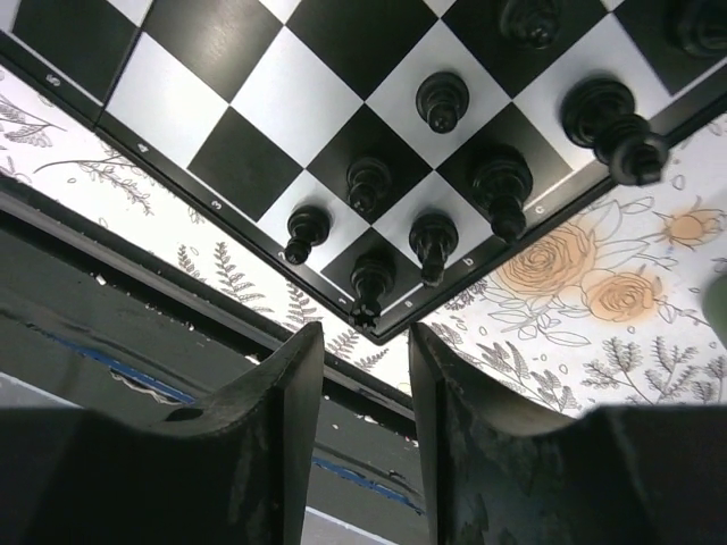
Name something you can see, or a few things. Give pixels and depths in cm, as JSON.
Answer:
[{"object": "board", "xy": [215, 40], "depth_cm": 13.3}]

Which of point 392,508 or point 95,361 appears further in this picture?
point 392,508

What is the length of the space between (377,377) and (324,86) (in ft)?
0.507

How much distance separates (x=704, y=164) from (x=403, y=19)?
4.54 inches

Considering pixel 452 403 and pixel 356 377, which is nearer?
pixel 452 403

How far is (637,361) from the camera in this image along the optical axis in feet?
0.692

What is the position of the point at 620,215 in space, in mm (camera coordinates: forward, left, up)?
(167, -96, 24)

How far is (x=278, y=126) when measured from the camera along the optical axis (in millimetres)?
147

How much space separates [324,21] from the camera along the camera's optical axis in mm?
126

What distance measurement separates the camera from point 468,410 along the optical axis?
0.077 meters

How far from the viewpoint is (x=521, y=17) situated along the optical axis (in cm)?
11.1

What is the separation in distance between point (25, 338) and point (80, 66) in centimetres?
18.5

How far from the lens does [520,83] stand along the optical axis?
0.129 m

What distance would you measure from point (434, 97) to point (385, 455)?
0.229 meters

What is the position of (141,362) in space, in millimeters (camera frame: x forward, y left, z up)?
(259, 133, -50)

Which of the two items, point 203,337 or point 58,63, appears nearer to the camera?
point 58,63

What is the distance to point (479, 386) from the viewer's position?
0.091m

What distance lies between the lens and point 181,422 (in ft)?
0.220
